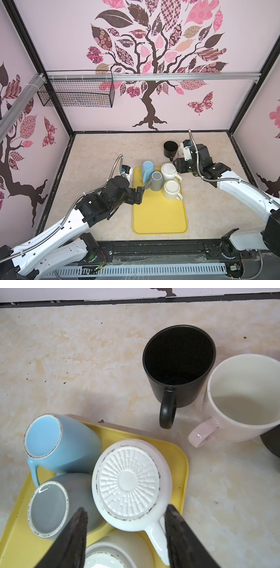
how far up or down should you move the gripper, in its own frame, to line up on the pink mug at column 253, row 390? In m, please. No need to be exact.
up 0.02 m
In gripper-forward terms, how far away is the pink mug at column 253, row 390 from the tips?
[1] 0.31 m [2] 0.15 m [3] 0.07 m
2
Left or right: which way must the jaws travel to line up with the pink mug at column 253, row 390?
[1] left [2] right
2
